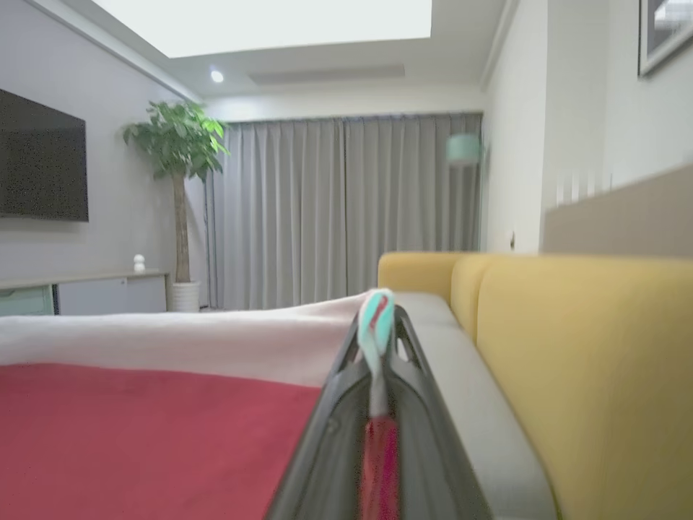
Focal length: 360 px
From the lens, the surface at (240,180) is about thirteen feet away.
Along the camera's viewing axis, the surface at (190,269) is thirteen feet out.
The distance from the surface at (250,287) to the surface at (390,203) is six feet.
